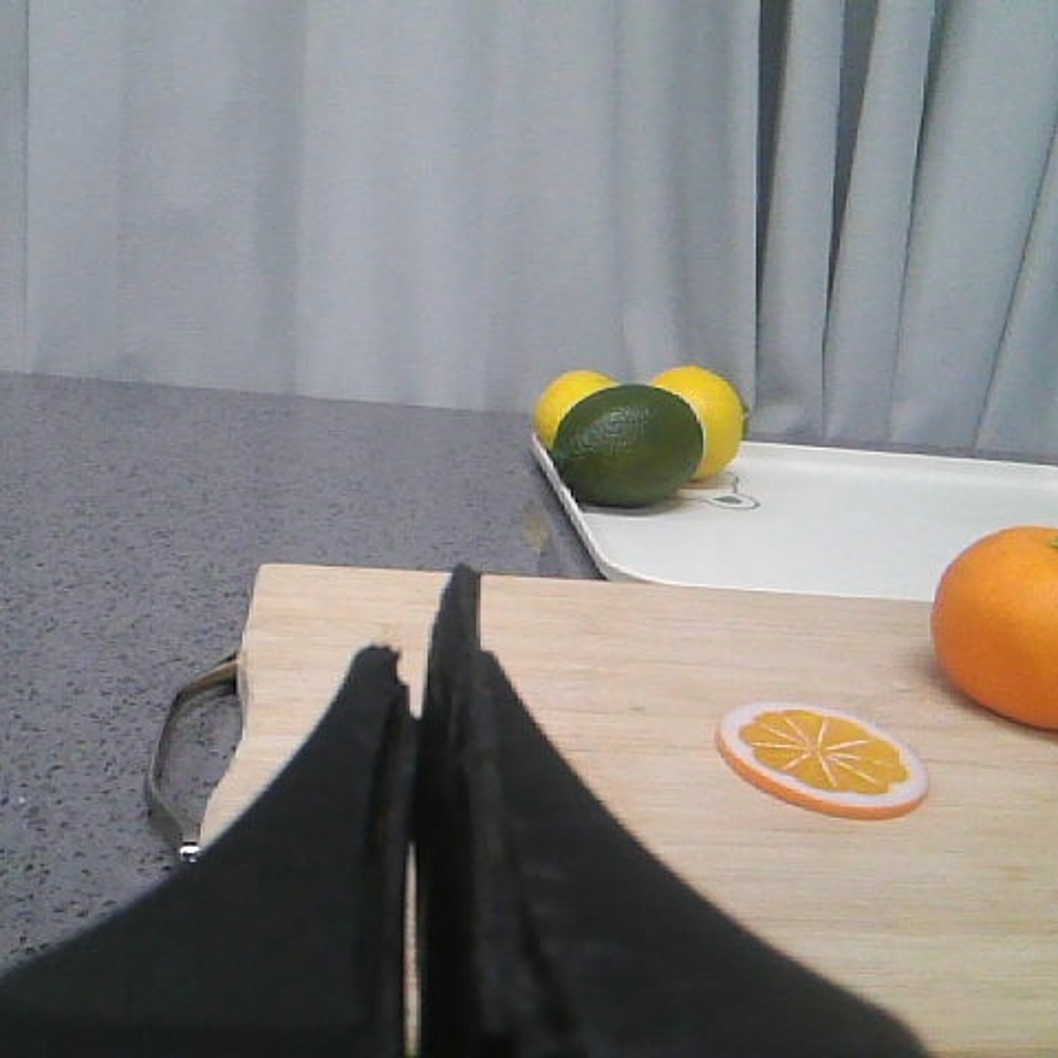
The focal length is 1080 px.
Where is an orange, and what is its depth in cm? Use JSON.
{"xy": [1034, 627], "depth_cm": 34.1}
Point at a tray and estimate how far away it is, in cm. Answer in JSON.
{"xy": [799, 519], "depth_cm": 59.4}
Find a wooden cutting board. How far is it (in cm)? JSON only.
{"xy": [979, 913], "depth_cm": 25.9}
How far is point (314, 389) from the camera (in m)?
0.78
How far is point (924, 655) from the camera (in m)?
0.40
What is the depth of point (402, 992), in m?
0.08
